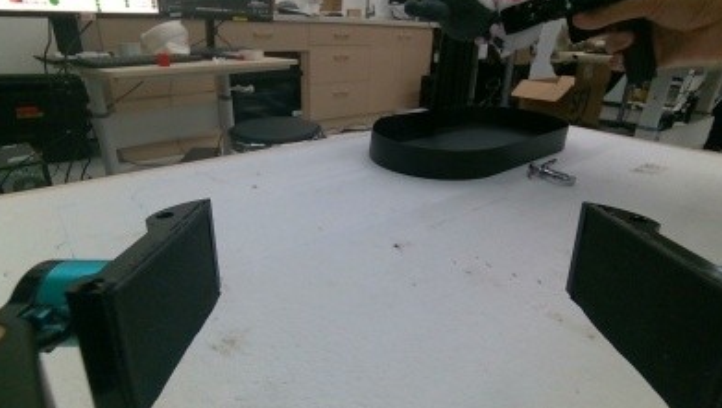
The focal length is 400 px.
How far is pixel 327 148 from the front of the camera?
0.480 m

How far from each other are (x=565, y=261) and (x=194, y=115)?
191.7cm

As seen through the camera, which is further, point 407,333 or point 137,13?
point 137,13

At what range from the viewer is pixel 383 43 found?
3.165 m

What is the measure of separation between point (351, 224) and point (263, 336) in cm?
12.8

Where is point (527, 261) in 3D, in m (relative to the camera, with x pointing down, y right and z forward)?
(0.037, 0.107, 0.260)

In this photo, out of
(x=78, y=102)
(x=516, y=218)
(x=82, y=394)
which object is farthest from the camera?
(x=78, y=102)

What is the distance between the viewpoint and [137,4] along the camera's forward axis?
146.9cm

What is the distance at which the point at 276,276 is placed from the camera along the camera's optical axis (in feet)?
0.771

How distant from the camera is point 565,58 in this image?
243.4cm

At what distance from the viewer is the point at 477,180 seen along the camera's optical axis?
15.58 inches

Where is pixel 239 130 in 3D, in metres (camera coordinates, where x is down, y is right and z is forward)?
(-0.244, -0.402, 1.310)

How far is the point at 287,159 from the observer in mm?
436

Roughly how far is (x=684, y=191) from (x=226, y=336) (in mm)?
436

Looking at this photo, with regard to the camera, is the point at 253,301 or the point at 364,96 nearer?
the point at 253,301

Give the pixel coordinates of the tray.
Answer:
[468,148]

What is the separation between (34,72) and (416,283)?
2.772 metres

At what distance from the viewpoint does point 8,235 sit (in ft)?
0.873
